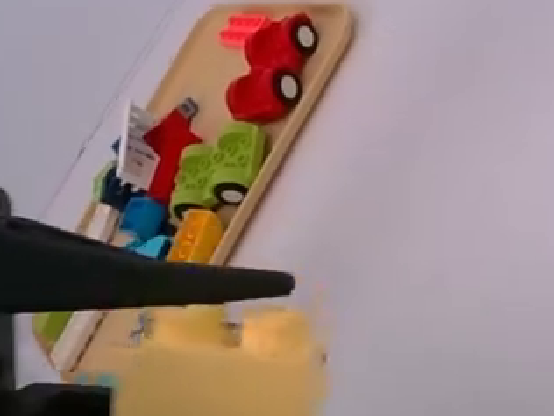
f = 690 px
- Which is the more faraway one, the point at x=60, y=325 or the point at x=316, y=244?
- the point at x=60, y=325
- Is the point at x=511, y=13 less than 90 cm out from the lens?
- yep
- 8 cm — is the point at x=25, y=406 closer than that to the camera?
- nope
